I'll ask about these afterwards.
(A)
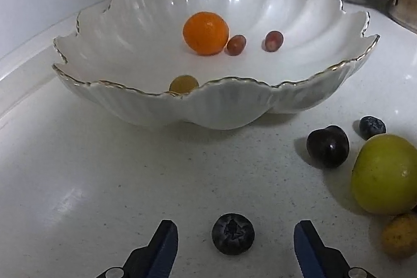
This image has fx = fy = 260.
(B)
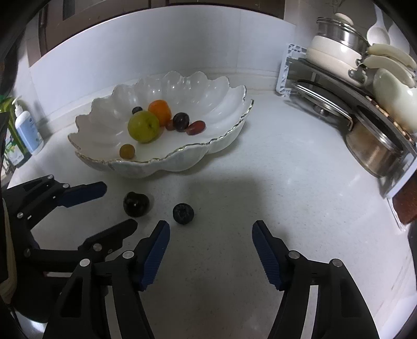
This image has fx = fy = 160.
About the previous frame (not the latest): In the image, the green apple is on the right.
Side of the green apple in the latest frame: left.
